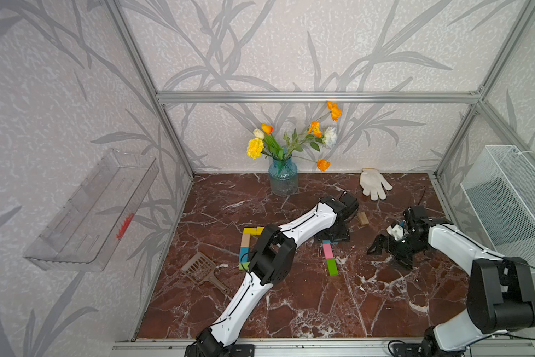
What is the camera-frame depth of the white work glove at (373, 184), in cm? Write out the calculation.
Opposite edges: (361, 171), (385, 198)
Physical size ≈ 16.9 cm
Size in the image = √((385 - 361)² + (198 - 171)²) = 36 px
Focal length ≈ 260 px
Distance = focal length × physical size / size in the image = 260 × 16.9 / 36 = 122.1 cm
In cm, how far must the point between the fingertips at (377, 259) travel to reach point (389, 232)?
10.0
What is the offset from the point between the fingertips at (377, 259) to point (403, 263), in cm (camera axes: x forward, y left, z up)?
-8.1, -5.8, 1.0
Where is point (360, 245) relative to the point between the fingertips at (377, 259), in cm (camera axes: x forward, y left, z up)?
10.6, 3.8, 2.8
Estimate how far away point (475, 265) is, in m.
0.475
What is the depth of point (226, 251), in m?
0.978
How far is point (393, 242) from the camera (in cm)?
82.2
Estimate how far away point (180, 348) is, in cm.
78.3
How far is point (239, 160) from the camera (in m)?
1.223
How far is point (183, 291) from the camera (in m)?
0.884
